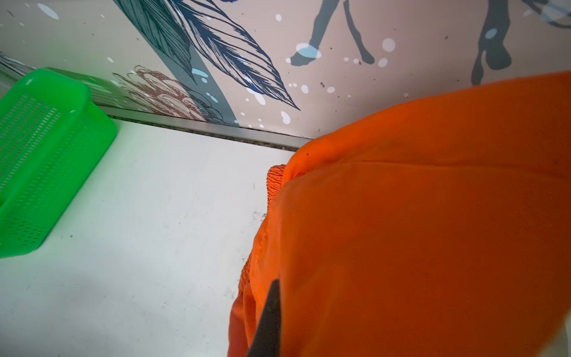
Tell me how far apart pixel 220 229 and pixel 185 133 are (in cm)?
21.8

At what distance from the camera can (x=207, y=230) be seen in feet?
1.151

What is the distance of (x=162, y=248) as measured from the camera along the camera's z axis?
0.357 metres

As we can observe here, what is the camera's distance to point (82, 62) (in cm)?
40.3

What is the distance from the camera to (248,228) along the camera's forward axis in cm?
33.6

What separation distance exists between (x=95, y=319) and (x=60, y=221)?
227 millimetres

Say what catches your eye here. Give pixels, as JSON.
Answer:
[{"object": "orange cloth", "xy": [417, 216]}]

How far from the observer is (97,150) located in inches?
17.43

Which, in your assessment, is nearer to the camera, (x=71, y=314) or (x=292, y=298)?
(x=292, y=298)

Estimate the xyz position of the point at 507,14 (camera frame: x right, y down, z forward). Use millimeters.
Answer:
(176, -119, 157)

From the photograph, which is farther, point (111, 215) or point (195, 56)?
point (111, 215)

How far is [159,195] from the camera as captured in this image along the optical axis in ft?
1.299

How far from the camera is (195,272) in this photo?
1.085 ft

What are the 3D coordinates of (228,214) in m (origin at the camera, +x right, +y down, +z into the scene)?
(-0.098, 0.064, 0.352)

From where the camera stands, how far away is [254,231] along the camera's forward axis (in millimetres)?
332

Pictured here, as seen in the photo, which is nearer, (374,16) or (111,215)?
(374,16)

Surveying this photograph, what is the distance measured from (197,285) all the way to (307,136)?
309mm

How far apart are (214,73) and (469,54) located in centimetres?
32.1
